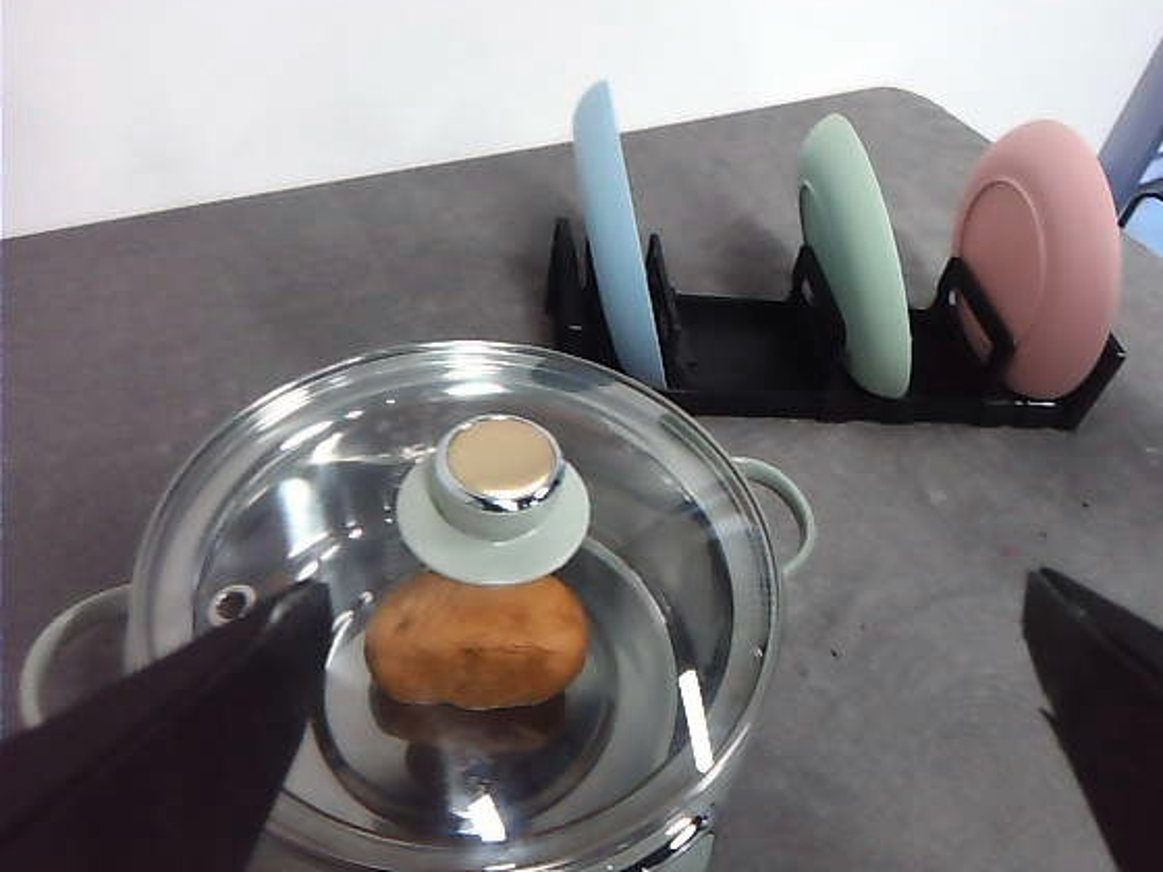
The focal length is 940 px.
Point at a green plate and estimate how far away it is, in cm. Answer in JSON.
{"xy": [842, 206], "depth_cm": 56.8}
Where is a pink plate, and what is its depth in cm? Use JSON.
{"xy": [1035, 229], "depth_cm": 62.8}
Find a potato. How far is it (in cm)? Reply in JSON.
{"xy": [445, 642], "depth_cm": 38.9}
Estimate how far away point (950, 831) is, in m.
0.472
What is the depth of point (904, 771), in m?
0.492
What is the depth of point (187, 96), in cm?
66.5
